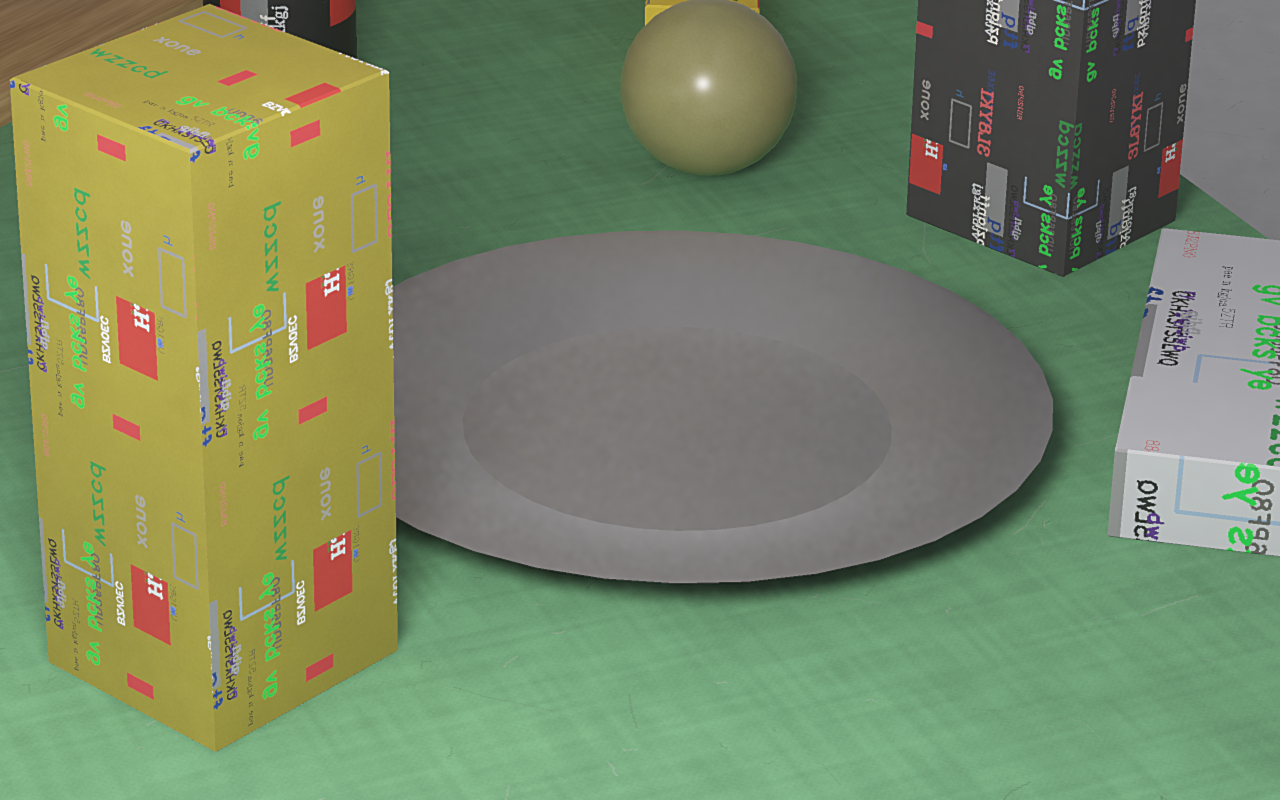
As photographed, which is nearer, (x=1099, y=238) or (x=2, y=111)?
(x=1099, y=238)

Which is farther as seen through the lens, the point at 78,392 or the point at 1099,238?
the point at 1099,238

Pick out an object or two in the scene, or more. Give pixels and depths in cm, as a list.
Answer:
- box (211, 366): 100.8 cm

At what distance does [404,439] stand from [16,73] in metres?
0.333

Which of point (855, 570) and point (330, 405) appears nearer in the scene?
point (330, 405)

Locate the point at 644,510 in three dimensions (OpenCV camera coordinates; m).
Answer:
(0.001, 0.035, 1.182)

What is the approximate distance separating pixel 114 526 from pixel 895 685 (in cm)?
23.3

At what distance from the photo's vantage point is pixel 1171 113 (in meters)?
1.360

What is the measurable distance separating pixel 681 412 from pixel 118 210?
28.8 cm

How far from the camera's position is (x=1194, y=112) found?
10.628 ft

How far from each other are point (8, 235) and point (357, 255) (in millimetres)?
355

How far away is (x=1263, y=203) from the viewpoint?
307.6cm

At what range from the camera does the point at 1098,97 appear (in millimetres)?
1321

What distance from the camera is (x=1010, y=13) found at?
131.9 cm

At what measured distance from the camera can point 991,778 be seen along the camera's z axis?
105.8 cm

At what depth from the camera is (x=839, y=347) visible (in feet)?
4.198

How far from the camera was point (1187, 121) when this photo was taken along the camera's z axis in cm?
322.2

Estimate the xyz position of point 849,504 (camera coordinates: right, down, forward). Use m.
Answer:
(0.066, 0.033, 1.182)
